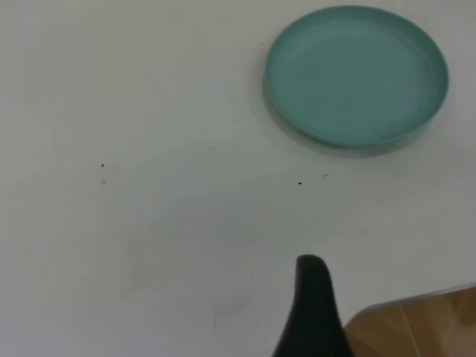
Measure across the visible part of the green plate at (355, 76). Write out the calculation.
Real span: about 20.4 cm
Opposite edges: (265, 76), (448, 76)
Span in pixels = 448 - 265 = 183 px
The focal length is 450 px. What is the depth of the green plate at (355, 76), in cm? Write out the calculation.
Depth = focal length * real span / span in pixels = 450 * 20.4 / 183 = 50.2 cm
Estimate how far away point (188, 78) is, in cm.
54.5
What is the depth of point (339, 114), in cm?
50.8
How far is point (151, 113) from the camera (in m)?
0.53
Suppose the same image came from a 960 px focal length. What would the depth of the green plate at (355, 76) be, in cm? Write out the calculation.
Depth = focal length * real span / span in pixels = 960 * 20.4 / 183 = 107.0 cm
